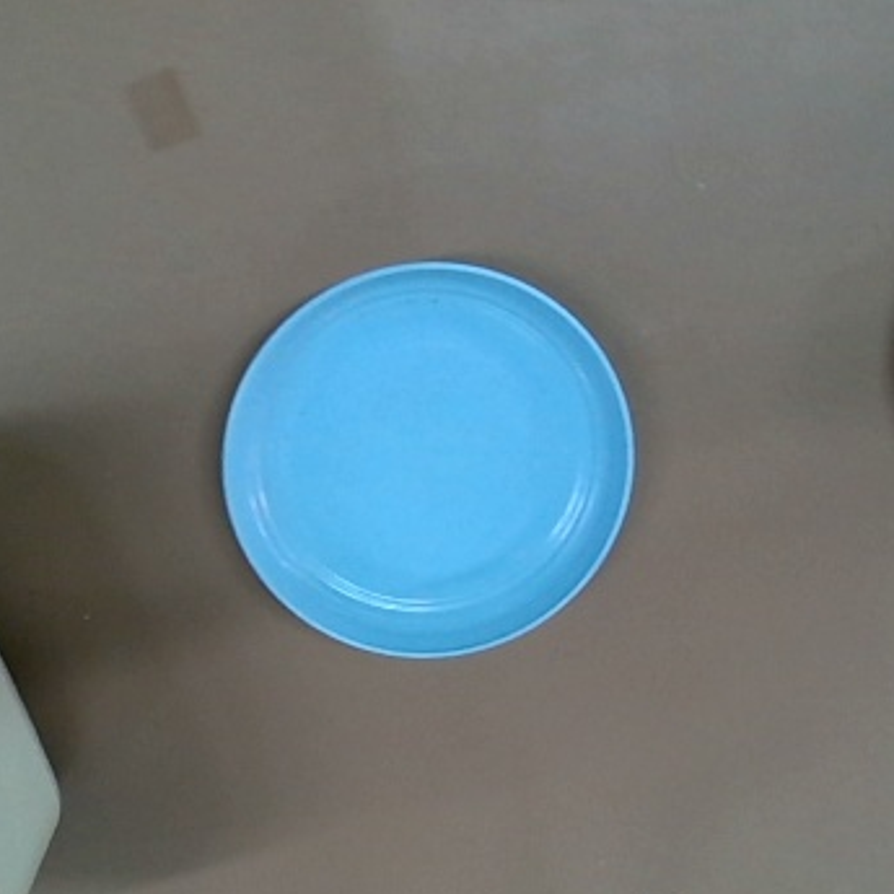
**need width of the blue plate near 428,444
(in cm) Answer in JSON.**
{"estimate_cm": 19.6}

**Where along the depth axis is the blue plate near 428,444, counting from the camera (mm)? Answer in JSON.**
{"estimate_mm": 496}

